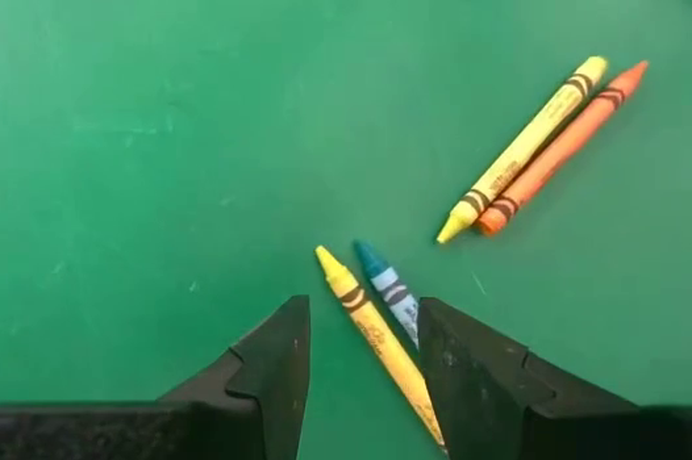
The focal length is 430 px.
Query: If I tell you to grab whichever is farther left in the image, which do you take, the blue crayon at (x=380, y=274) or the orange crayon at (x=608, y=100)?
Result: The blue crayon
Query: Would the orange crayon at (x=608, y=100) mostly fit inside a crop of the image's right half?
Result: Yes
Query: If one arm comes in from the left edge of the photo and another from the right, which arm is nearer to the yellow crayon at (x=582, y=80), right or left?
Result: Right
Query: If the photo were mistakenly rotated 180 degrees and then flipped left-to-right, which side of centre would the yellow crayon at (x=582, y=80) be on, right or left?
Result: Right
